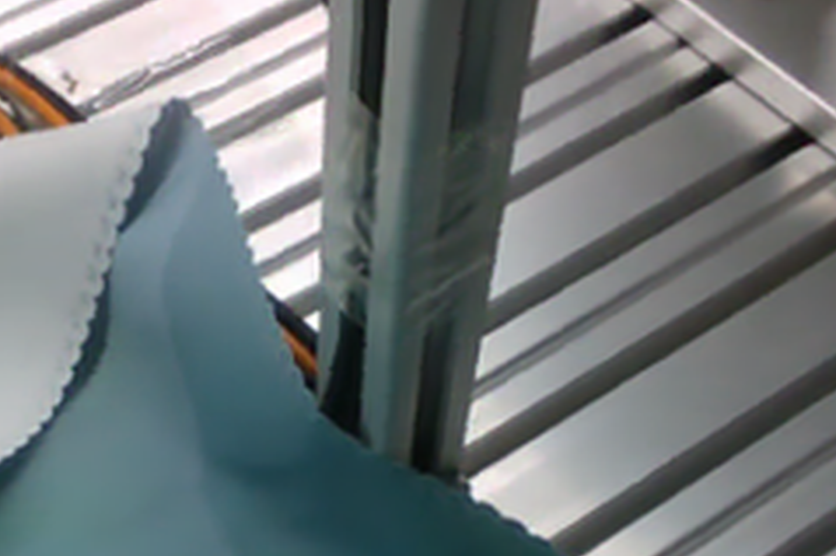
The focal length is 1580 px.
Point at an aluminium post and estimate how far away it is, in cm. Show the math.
Pixel: (431, 152)
Opposite edges: (325, 167), (510, 173)
Apparent size = √((510 − 325)² + (173 − 167)²) = 185 px
Physical size ≈ 4.0 cm
Distance = focal length × physical size ÷ apparent size = 1580 × 4.0 ÷ 185 = 34.2 cm
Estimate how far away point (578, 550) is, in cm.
46.3
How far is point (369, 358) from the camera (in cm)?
38.0
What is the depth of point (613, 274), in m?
0.525
